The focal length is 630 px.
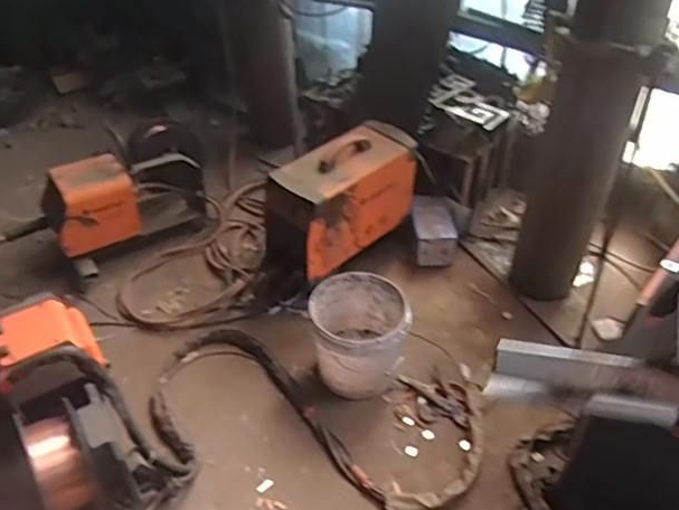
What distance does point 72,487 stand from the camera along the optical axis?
1.19m

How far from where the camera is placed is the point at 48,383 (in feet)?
4.37

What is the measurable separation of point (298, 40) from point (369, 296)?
152.2 centimetres

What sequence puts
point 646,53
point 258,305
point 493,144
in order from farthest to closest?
point 493,144 → point 258,305 → point 646,53

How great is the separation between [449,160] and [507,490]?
3.539ft

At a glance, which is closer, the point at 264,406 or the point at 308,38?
the point at 264,406

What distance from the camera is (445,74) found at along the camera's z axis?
2187 millimetres

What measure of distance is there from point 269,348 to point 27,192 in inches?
48.26

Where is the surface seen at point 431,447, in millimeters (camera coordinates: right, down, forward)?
(233, 493, 1617)

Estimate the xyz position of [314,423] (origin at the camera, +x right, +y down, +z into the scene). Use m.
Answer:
(-0.065, 0.443, 1.657)

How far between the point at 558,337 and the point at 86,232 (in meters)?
1.48

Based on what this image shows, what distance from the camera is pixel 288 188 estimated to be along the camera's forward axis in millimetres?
1757

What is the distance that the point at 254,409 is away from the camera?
1681 millimetres

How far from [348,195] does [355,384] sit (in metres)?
0.54

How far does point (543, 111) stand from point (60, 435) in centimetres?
186.3

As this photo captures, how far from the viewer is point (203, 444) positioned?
160.9 cm

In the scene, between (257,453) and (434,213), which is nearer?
(257,453)

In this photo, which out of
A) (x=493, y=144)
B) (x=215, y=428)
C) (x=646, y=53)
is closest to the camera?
(x=646, y=53)

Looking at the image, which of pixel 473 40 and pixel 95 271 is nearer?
pixel 95 271

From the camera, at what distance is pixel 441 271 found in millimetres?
2078

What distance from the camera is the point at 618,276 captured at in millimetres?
2103

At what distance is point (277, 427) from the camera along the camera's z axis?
5.432ft

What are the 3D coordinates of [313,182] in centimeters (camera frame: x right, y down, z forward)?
(-7.2, -20.0, 175.3)
